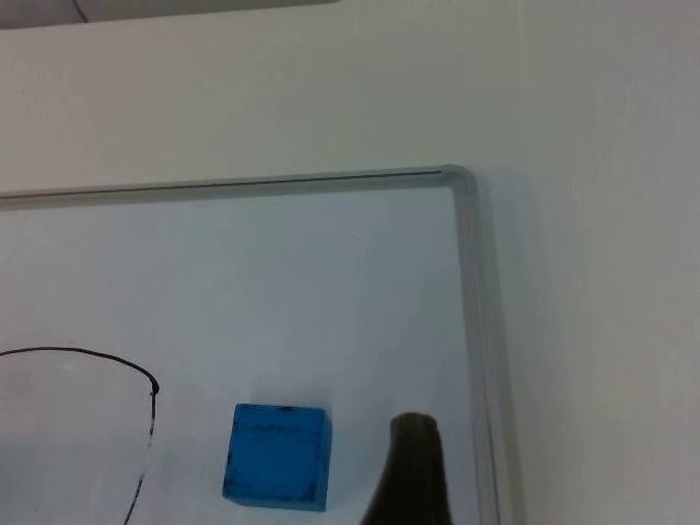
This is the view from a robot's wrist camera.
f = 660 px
Question: Which of the two, the spot at (x=467, y=281) or the blue cube @ (x=276, y=455), is further from the camera?
Options: the blue cube @ (x=276, y=455) | the spot at (x=467, y=281)
Answer: the spot at (x=467, y=281)

Question: What distance is the spot at (x=261, y=475) from the camera at?
Options: 35.4 cm | 53.7 cm
Answer: 35.4 cm

Question: Which of the spot at (x=255, y=48) and the spot at (x=25, y=508) is the camera farther from?
Options: the spot at (x=255, y=48) | the spot at (x=25, y=508)
Answer: the spot at (x=255, y=48)

Question: Estimate depth: the spot at (x=698, y=270).
Options: 26.9 cm | 16.5 cm | 43.6 cm
Answer: 43.6 cm

Question: is the camera less than 20 cm away from the spot at (x=609, y=443)
Options: No | Yes
Answer: No

Question: Tell me the distance from the viewpoint to the spot at (x=491, y=478).
Options: 81.1 cm | 39.0 cm
Answer: 39.0 cm

